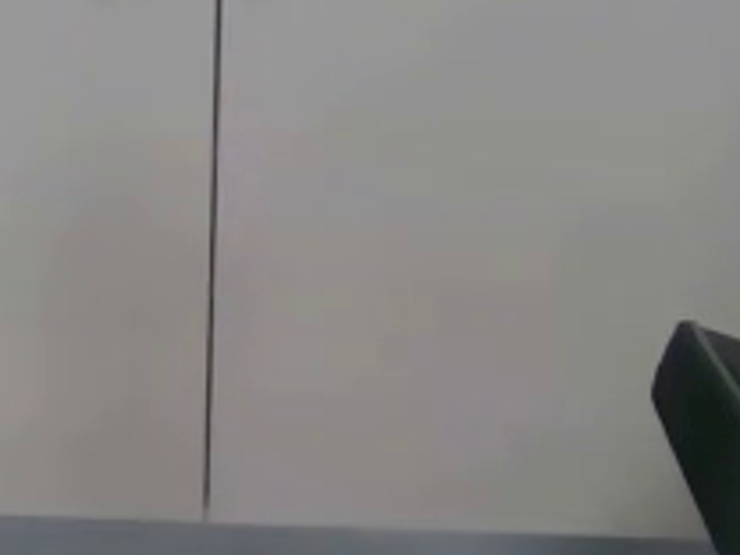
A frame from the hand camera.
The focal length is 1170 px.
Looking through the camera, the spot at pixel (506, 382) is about 0.829 meters away.
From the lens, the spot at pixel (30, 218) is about 0.716 meters away.
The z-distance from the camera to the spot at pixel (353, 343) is 0.798 meters.
